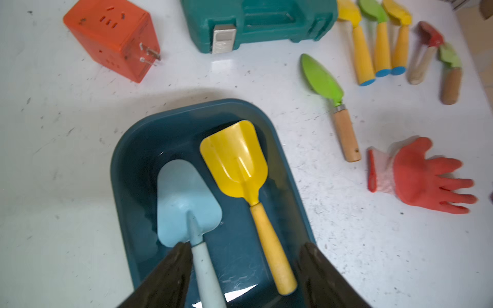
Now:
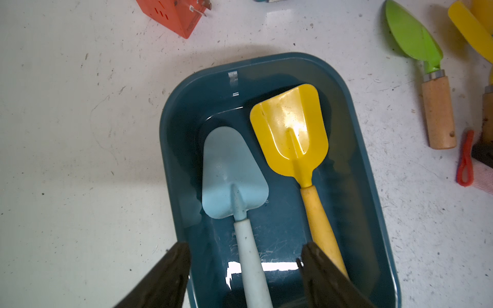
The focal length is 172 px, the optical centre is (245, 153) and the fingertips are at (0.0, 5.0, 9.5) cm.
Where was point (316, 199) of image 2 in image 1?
[262, 214]
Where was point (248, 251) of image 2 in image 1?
[204, 273]
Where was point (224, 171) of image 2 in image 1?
[179, 200]
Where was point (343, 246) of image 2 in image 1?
[289, 253]
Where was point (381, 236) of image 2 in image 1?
[310, 236]
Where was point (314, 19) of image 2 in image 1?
[251, 67]
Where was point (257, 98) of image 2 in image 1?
[205, 133]
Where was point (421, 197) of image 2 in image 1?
[346, 201]
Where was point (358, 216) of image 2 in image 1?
[295, 224]
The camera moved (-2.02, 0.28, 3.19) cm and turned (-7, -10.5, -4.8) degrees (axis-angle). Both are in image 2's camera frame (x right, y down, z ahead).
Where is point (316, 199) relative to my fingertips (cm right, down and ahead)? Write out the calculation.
Match in image 1: (262, 214)
Lens distortion: small
With the camera's turn undone = (262, 214) rotated by (7, 10.5, 4.8) degrees = (289, 195)
Shift in x = 289 - 316 = -27 px
Pixels from centre = 289 - 245 = 44 px
Depth = (focal length * move right - pixels from centre * move ahead) / shift = (172 * (-2.02) - 44 * 3.19) / (-27) = (-347.44 - 140.36) / (-27) = -487.8 / (-27) = 18.1 cm
Right of the camera ≈ 7.4 cm
Down from the camera ≈ 4.5 cm
From the fingertips = (right, down, depth) - fingertips = (7.4, 4.5, 18.1) - (0.0, 5.0, 9.5) = (7.4, -0.5, 8.6) cm
Between the fingers? no
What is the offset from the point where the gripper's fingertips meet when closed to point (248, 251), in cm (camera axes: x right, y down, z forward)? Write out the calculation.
Match in image 1: (204, 273)
Lens distortion: small
With the camera's turn undone = (204, 273) rotated by (7, 10.5, 4.8) degrees = (230, 239)
Shift in x = 230 - 248 = -18 px
Pixels from centre = 230 - 245 = -15 px
Depth = (focal length * move right - pixels from centre * move ahead) / shift = (172 * (-2.02) - (-15) * 3.19) / (-18) = (-347.44 - (-47.85)) / (-18) = -299.59 / (-18) = 16.6 cm
Right of the camera ≈ 0.2 cm
Down from the camera ≈ 8.9 cm
From the fingertips = (right, down, depth) - fingertips = (0.2, 8.9, 16.6) - (0.0, 5.0, 9.5) = (0.2, 3.9, 7.1) cm
Between the fingers? no
